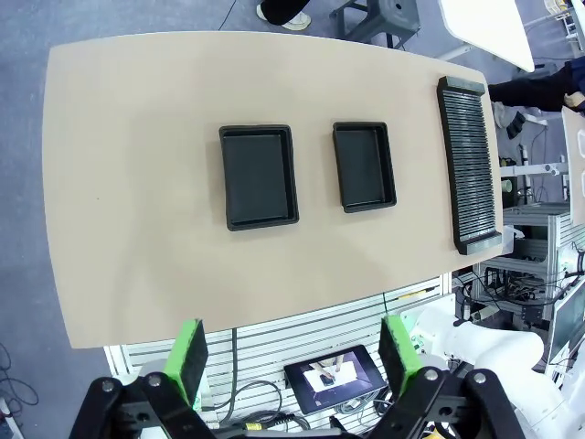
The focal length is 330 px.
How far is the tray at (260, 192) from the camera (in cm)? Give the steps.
Actual size: about 13.1 cm
Edges: (225, 179), (293, 173)
Size in pixels = sqrt((293 - 225)^2 + (179 - 173)^2) = 68 px
Distance from the camera = focal length * actual size / size in pixels = 330 * 13.1 / 68 = 63.6 cm
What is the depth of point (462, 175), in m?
0.800
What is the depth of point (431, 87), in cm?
77.8
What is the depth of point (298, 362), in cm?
82.6
